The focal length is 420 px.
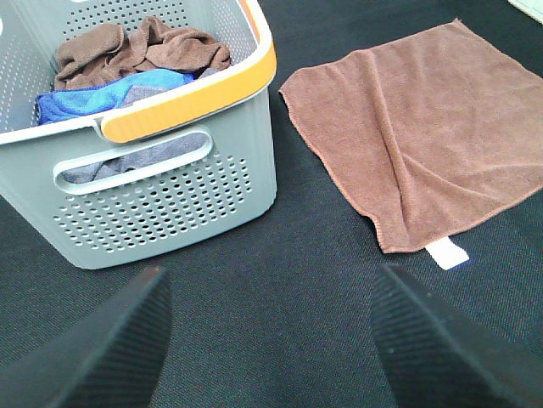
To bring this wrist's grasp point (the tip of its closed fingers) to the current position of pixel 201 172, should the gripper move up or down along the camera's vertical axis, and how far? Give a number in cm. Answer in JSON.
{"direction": "up", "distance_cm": 4.2}

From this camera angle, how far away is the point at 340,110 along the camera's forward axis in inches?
21.89

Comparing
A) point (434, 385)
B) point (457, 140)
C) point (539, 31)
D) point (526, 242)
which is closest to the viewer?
point (434, 385)

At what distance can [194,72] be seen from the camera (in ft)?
1.850

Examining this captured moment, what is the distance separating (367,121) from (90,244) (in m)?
0.354

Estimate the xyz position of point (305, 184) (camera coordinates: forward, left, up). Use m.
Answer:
(0.478, -0.040, 0.000)

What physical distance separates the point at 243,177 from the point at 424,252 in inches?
7.46

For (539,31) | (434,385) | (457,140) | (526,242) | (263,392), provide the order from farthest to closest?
(539,31), (457,140), (526,242), (263,392), (434,385)

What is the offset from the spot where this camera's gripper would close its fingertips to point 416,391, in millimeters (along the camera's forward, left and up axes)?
(-28, -32, -13)

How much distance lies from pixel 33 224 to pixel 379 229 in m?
0.309

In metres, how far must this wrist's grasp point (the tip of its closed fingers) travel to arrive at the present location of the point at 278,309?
0.275

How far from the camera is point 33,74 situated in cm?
53.1

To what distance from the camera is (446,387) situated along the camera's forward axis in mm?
78

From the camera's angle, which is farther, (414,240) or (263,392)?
(414,240)

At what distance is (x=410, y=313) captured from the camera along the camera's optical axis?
3.72 inches

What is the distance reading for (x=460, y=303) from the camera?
1.214 feet

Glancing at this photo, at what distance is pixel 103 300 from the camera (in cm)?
40.9

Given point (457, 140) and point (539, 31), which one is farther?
point (539, 31)

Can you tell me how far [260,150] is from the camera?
379mm

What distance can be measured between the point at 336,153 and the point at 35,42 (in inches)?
16.60

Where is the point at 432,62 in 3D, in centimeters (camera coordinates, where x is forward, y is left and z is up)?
(60.2, -23.2, 17.5)

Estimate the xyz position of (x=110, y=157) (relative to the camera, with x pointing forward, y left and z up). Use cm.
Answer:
(30.7, 11.6, 2.0)

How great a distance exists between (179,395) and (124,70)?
42.2 centimetres

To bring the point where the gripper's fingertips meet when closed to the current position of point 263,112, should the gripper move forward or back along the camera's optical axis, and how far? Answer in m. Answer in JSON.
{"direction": "forward", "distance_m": 0.235}

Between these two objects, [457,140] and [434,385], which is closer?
[434,385]

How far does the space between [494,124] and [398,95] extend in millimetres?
121

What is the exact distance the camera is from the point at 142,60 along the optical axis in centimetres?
59.2
